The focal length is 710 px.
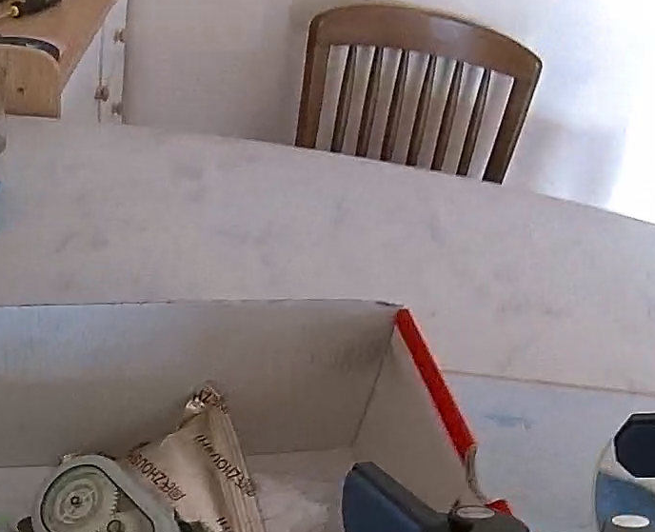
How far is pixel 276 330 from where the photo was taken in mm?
342

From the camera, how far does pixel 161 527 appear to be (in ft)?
0.890

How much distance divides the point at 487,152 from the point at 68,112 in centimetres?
86.6

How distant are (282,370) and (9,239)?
10.82 inches

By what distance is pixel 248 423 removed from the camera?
0.373 m

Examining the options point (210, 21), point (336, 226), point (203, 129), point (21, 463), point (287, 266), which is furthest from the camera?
point (203, 129)

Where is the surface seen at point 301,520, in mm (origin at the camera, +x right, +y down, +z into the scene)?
(-10, 124, 336)

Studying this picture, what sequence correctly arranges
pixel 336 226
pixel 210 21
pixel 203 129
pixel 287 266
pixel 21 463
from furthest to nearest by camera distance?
pixel 203 129
pixel 210 21
pixel 336 226
pixel 287 266
pixel 21 463

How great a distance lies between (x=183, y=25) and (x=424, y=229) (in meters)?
0.805

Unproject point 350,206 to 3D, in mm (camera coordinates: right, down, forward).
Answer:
(22, -53, 646)

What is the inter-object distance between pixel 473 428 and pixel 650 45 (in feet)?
4.031

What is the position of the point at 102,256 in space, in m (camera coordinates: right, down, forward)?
(-0.167, -0.008, 0.513)

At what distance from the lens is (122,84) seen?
1230 mm

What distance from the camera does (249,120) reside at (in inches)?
53.71

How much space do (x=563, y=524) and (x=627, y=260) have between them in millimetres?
369

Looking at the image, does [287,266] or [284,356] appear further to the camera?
[287,266]

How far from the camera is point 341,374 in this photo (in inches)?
14.58

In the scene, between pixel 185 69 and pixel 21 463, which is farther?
pixel 185 69

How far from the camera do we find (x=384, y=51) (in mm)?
1262

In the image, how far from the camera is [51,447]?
0.341 meters

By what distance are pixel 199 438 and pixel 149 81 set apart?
1.090 m

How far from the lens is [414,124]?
134.5 cm

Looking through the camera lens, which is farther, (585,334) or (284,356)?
(585,334)
